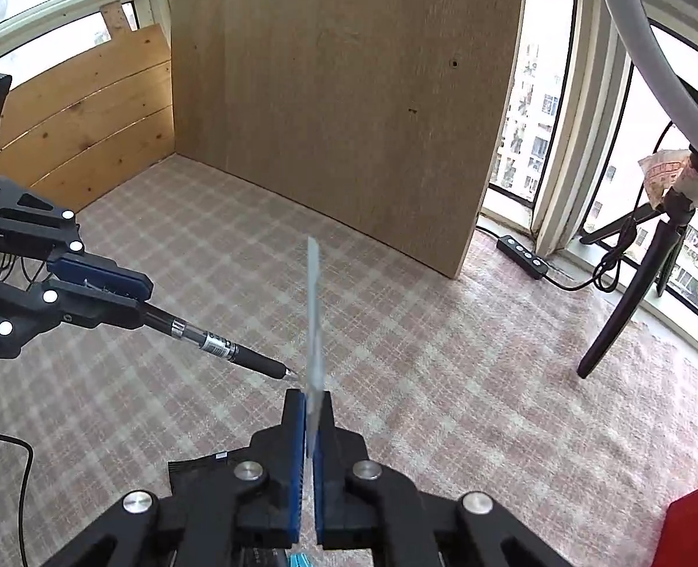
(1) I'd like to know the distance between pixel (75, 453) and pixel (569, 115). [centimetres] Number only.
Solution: 85.3
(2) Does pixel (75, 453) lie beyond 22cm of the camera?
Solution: yes
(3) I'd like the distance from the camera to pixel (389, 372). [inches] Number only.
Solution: 14.3
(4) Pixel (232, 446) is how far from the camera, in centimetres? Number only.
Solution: 30.4
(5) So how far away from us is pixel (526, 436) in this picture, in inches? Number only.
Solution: 12.1
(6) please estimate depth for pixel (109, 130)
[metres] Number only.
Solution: 0.597
